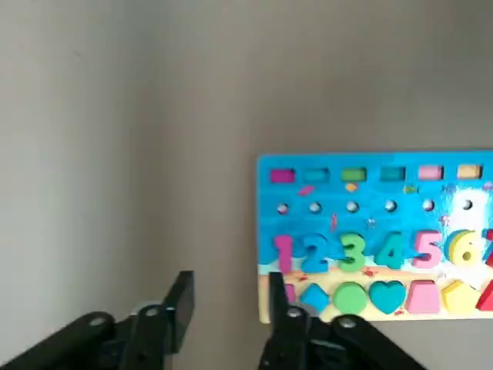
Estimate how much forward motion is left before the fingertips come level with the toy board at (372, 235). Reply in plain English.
Along the tool axis, the toy board at (372, 235) sits beyond the tool tip by 14.8 centimetres.
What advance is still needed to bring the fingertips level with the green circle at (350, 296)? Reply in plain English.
To be level with the green circle at (350, 296), the gripper must still advance 14.3 centimetres.
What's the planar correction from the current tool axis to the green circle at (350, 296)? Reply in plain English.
To center the green circle at (350, 296) on the tool axis, the gripper moves 11.1 centimetres right and 7.8 centimetres down.
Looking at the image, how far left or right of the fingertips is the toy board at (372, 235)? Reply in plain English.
To be in line with the toy board at (372, 235), the fingertips should slide 13.2 centimetres right.
